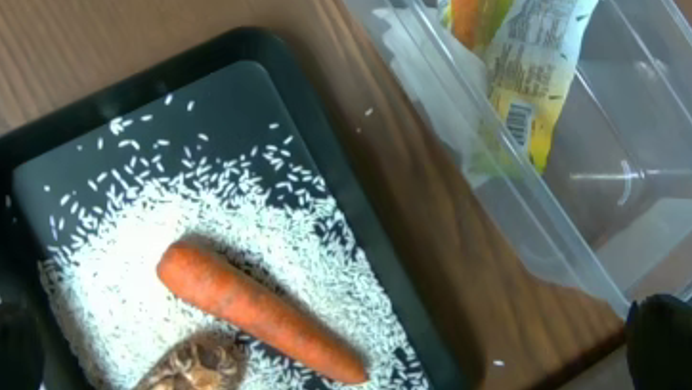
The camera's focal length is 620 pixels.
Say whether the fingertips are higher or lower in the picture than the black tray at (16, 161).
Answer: lower
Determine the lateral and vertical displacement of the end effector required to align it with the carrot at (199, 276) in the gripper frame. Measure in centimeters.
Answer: 7.3cm left; 15.3cm down
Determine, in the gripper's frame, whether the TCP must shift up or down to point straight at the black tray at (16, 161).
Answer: down
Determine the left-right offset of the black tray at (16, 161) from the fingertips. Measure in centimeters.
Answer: 17.6cm left
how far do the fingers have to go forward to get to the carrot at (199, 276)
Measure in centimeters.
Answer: roughly 18.8cm
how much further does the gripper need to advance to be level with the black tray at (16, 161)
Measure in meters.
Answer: roughly 0.222m
